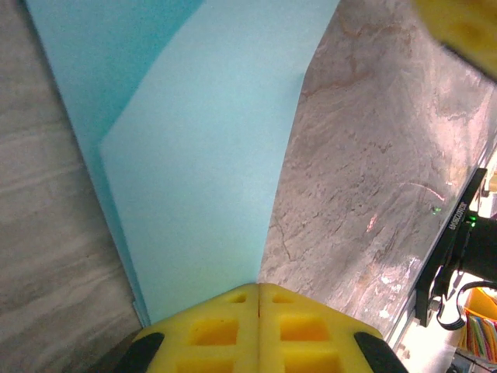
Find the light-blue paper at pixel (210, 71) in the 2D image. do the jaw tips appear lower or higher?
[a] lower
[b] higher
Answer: [a] lower
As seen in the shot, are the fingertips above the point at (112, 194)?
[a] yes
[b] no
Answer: [b] no
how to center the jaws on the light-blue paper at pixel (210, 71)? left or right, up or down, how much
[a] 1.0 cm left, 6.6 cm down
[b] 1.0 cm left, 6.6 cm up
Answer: [b] 1.0 cm left, 6.6 cm up
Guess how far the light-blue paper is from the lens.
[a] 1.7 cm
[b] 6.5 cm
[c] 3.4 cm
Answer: [b] 6.5 cm
